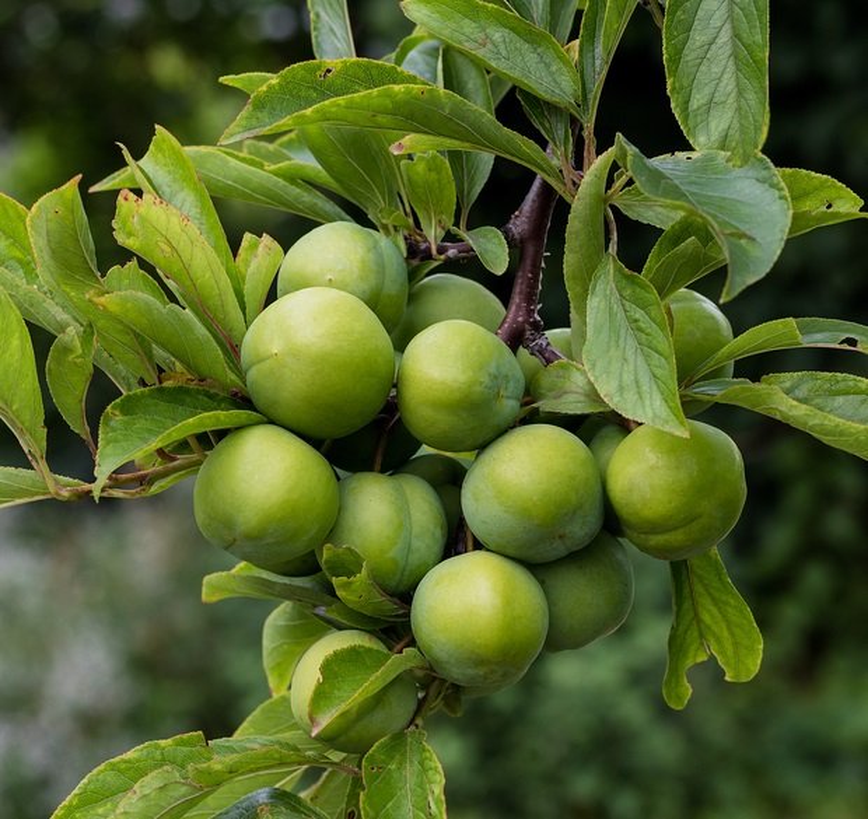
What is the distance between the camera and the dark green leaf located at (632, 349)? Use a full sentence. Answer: The dark green leaf located at (632, 349) sits 410 mm from the camera.
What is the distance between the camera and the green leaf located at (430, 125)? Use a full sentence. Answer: The green leaf located at (430, 125) sits 422 mm from the camera.
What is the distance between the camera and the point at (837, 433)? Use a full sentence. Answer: The point at (837, 433) sits 407 mm from the camera.
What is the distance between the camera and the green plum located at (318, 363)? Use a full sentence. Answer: The green plum located at (318, 363) sits 423 mm from the camera.
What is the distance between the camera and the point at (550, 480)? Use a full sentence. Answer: The point at (550, 480) sits 426 mm from the camera.
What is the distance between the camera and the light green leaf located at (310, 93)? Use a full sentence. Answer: The light green leaf located at (310, 93) sits 415 mm from the camera.
